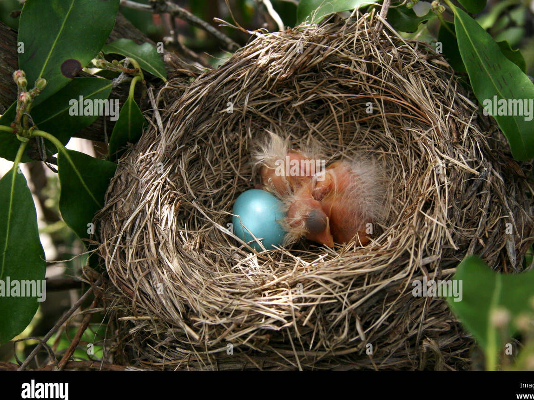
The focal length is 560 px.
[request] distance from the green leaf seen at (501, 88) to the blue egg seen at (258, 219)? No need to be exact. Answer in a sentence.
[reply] The Euclidean distance from the green leaf seen at (501, 88) to the blue egg seen at (258, 219) measures 11cm.
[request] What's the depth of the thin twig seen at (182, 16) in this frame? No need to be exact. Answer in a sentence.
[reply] By my estimate, the thin twig seen at (182, 16) is 26cm from the camera.
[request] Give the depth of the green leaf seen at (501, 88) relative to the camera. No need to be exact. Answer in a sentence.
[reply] The green leaf seen at (501, 88) appears at a camera distance of 20cm.
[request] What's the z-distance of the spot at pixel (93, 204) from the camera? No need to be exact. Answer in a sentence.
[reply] The spot at pixel (93, 204) has a depth from the camera of 21cm.
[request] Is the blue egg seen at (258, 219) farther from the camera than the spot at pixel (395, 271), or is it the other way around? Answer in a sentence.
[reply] Measured from the camera, the farther of the blue egg seen at (258, 219) and the spot at pixel (395, 271) is the blue egg seen at (258, 219).
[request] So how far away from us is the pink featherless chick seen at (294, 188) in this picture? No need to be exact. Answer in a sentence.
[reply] The z-distance from the camera to the pink featherless chick seen at (294, 188) is 25cm.
